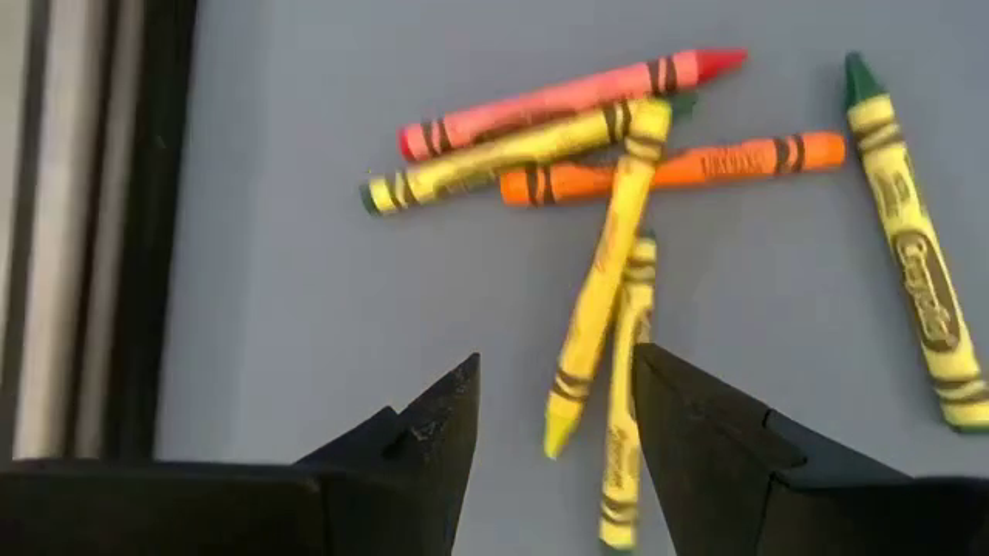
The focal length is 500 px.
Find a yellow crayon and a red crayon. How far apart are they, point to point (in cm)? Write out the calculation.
Yellow crayon: pixel (651, 116), depth ≈ 11.8 cm
Red crayon: pixel (671, 74), depth ≈ 12.5 cm
Offset in the image plane ≈ 1.5 cm
Depth offset = 12.5 - 11.8 = 0.7 cm
Total distance = √(offset in the image plane² + depth offset²) = √(1.5² + 0.7²) = 1.7 cm
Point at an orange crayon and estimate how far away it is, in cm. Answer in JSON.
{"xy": [564, 183], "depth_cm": 12.9}
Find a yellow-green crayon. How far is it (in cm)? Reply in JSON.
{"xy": [634, 322], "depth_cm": 12.4}
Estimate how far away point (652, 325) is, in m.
0.130
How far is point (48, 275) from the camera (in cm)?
14.6
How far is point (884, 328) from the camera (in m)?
0.119
